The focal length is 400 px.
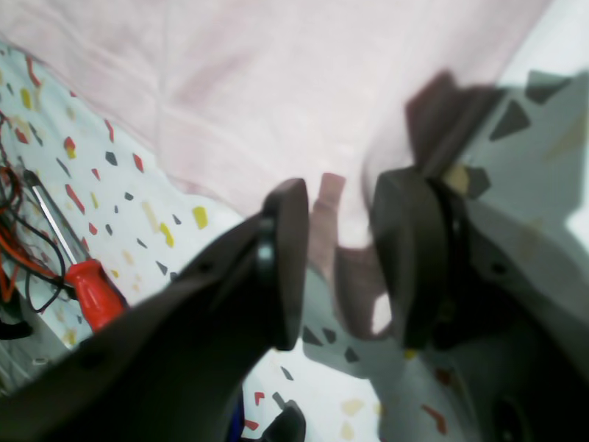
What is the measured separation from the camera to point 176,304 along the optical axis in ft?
0.246

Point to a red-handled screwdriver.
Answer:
[96,295]

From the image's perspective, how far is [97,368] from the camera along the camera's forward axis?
6.3 cm

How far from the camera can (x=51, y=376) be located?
0.206 ft

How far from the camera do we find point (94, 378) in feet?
0.200

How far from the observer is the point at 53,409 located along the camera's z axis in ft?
0.185

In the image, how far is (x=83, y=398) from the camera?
57 millimetres

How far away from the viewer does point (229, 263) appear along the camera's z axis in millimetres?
87
